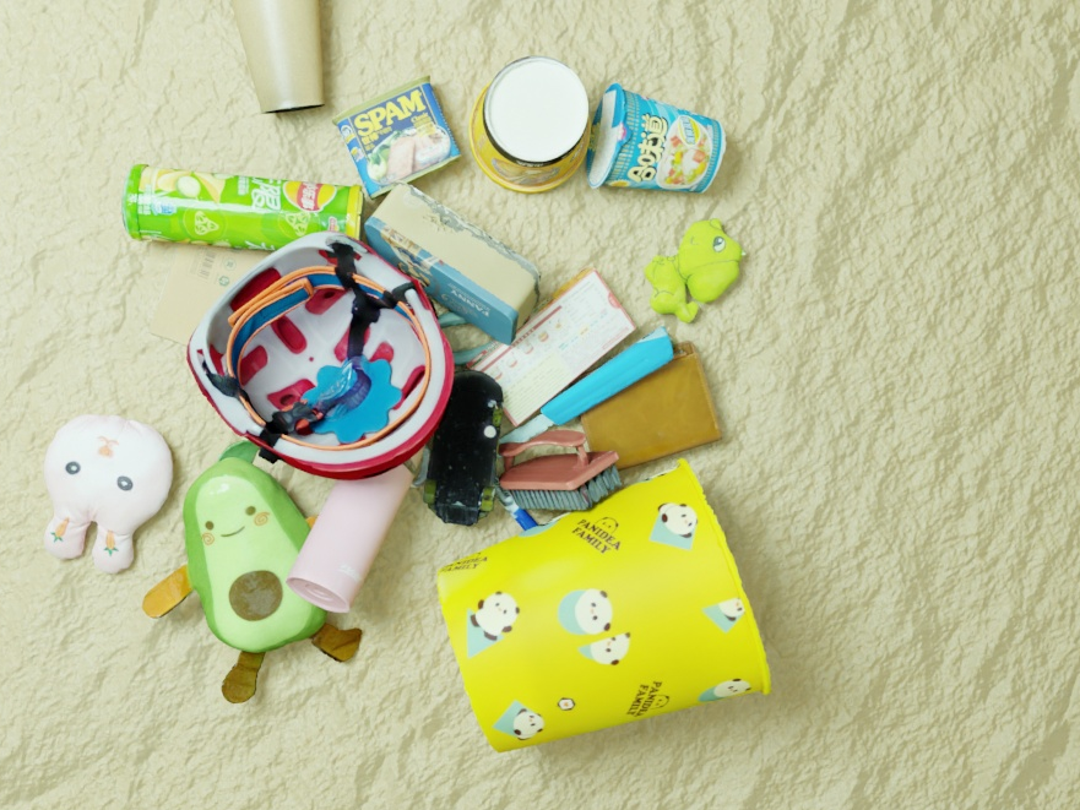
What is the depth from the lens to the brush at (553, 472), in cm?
107.1
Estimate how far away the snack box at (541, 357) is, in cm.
110.3
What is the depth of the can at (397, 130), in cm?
107.1
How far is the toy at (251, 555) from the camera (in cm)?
109.1
